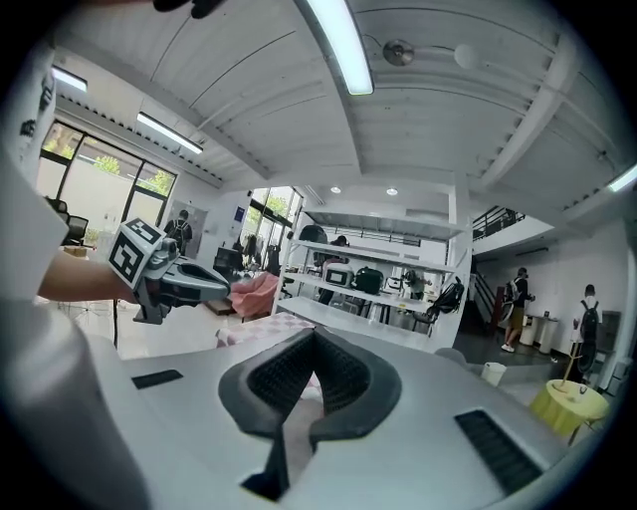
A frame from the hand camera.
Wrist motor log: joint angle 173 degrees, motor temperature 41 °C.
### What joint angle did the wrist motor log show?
173 degrees

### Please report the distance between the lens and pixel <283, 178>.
The depth is 2.81 m.

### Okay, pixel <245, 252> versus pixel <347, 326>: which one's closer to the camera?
Pretty sure it's pixel <347, 326>.

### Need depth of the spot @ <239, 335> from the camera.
That's 0.67 m.

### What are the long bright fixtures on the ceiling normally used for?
They are normally used to light up the room.

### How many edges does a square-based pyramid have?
Eight edges

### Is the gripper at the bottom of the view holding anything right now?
No, it doesn't appear to be holding anything.

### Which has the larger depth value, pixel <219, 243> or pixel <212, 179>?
It's pixel <219, 243>.

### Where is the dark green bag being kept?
The dark green bag is on a shelf of the white shelving unit.

